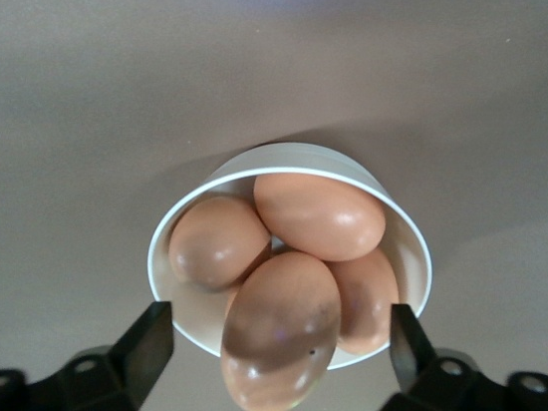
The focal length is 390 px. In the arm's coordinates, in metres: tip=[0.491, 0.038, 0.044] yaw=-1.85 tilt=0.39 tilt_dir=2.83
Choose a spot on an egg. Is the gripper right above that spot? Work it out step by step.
Egg: at (282, 331)
Going straight down, the gripper lands at: (284, 313)
Offset right in the image ≈ 0.000 m
Offset up in the image ≈ 0.014 m (as if seen from straight overhead; perspective puts the point's pixel below the landing spot)
Image right, in the arm's axes = (cos(yaw), sin(yaw)) = (cos(-1.85), sin(-1.85)) = (-0.276, -0.961)
Image up, in the arm's axes = (-sin(yaw), cos(yaw)) = (0.961, -0.276)
Move = offset right · image right + offset up · image up = 0.000 · (-0.276, -0.961) + 0.014 · (0.961, -0.276) = (0.013, -0.004) m
Goal = tip + move = (0.491, 0.038) + (0.013, -0.004) = (0.504, 0.034) m
Length of the move = √(0.013² + (-0.004)²) = 0.014 m
Lined up (within 0.02 m)? 0.014 < 0.02, so yes
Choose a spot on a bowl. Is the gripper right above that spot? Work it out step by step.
Bowl: at (185, 322)
Going straight down, the gripper lands at: (284, 313)
Offset right in the image ≈ -0.050 m
Offset up in the image ≈ -0.019 m
Image right, in the arm's axes = (cos(yaw), sin(yaw)) = (cos(-1.85), sin(-1.85)) = (-0.276, -0.961)
Image up, in the arm's axes = (-sin(yaw), cos(yaw)) = (0.961, -0.276)
Move = offset right · image right + offset up · image up = -0.050 · (-0.276, -0.961) + (-0.019) · (0.961, -0.276) = (-0.004, 0.053) m
Goal = tip + move = (0.491, 0.038) + (-0.004, 0.053) = (0.487, 0.091) m
Length of the move = √((-0.004)² + 0.053²) = 0.053 m
Lined up (within 0.02 m)? 0.053 ≥ 0.02, so no
